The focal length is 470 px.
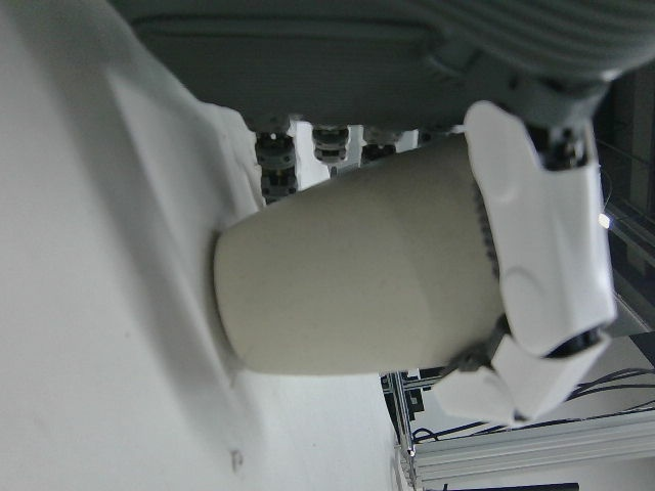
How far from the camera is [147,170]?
0.126 meters

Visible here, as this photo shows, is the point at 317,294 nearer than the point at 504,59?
No

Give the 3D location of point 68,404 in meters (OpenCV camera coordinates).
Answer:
(-0.045, 0.028, 0.082)

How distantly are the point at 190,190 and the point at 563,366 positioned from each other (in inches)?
4.58

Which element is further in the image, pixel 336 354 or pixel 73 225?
pixel 336 354

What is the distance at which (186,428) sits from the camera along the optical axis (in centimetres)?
12.0

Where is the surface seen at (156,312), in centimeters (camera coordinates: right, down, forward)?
(-4.3, 1.7, 11.6)

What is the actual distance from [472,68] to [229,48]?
1.57 inches

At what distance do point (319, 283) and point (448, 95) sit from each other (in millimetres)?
58

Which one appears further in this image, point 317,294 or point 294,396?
point 294,396

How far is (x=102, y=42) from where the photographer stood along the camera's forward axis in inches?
4.60

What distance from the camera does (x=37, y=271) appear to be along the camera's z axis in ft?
0.266

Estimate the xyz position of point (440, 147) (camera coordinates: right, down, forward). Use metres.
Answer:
(0.027, -0.023, 0.115)

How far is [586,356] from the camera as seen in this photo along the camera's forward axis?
0.083 metres

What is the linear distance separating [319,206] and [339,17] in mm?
61

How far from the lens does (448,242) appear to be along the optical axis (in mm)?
108

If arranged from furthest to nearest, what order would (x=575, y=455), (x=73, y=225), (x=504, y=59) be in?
(x=575, y=455)
(x=73, y=225)
(x=504, y=59)

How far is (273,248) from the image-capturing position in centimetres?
13.3

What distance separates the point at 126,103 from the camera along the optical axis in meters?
0.122

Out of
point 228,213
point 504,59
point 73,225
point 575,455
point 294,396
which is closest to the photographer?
point 504,59

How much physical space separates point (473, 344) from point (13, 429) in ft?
0.296

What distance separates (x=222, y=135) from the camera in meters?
0.194

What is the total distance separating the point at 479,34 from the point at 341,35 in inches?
0.85
